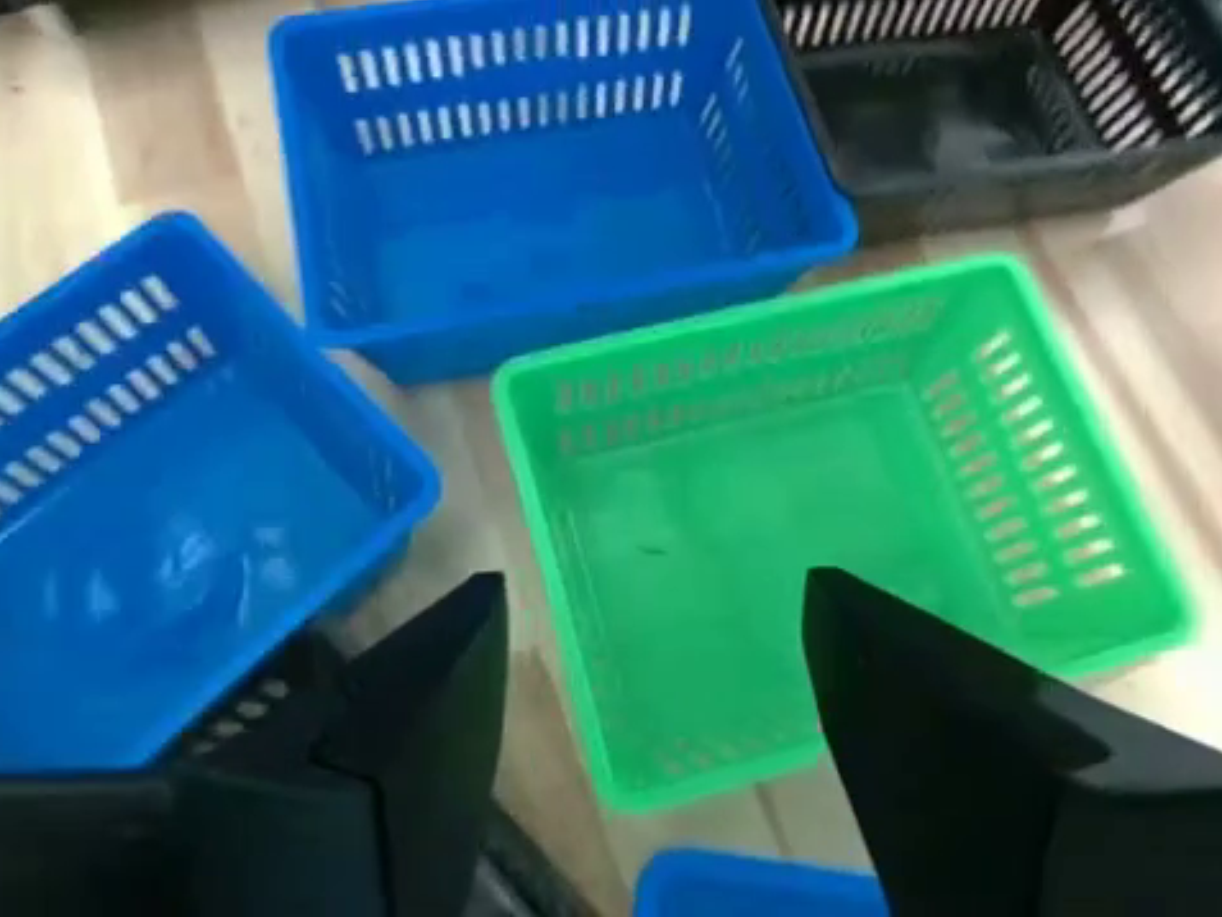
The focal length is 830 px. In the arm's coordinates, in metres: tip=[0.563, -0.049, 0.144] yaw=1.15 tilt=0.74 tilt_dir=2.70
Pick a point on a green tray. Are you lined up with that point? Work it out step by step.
Green tray: pixel (841, 518)
Where the gripper would land if it went straight down: (604, 713)
Offset right in the image ≈ 0.075 m
Offset up in the image ≈ 0.059 m
Image right, in the arm's axes = (cos(yaw), sin(yaw)) = (cos(1.15), sin(1.15)) = (0.408, 0.913)
Image up, in the arm's axes = (-sin(yaw), cos(yaw)) = (-0.913, 0.408)
Move = offset right × image right + offset up × image up = 0.075 × (0.408, 0.913) + 0.059 × (-0.913, 0.408) = (-0.023, 0.093) m
Target = tip + move = (0.563, -0.049) + (-0.023, 0.093) = (0.540, 0.044) m
Length of the move = √((-0.023)² + 0.093²) = 0.096 m
Lined up (within 0.02 m)? 0.096 ≥ 0.02, so no
